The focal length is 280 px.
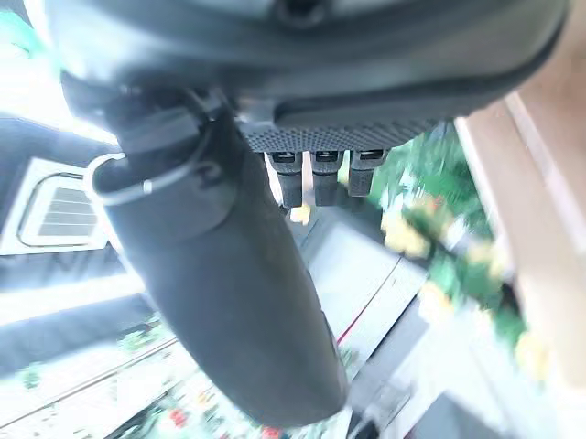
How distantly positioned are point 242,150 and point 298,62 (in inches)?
0.89

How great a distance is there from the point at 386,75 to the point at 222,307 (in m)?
0.06

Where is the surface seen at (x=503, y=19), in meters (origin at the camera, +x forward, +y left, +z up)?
(0.043, -0.034, 0.033)

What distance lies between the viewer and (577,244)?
0.23m

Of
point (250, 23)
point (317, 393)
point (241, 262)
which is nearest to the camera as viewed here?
point (250, 23)

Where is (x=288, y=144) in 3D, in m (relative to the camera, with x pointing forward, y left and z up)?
(0.094, 0.001, 0.028)

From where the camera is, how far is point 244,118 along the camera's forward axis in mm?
62

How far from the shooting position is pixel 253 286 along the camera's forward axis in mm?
70

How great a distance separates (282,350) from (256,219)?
0.135 ft

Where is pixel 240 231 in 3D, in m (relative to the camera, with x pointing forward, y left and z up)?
(0.063, 0.012, -0.001)

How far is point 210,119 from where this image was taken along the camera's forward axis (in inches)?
2.21

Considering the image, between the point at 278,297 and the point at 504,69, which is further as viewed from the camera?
the point at 278,297

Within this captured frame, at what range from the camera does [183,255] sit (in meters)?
0.06

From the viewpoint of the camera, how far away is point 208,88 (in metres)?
0.05

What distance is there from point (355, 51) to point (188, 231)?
0.05 meters

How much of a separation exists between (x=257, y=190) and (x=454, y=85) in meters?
0.05

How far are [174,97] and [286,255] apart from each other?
45 mm

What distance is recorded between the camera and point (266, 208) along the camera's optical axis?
0.228 feet

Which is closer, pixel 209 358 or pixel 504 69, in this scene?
pixel 504 69

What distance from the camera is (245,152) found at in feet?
0.21

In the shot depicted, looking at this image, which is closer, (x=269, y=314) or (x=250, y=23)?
(x=250, y=23)

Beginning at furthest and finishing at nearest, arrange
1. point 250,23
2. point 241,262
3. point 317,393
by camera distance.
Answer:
point 317,393, point 241,262, point 250,23

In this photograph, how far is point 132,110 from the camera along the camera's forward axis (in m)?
0.05
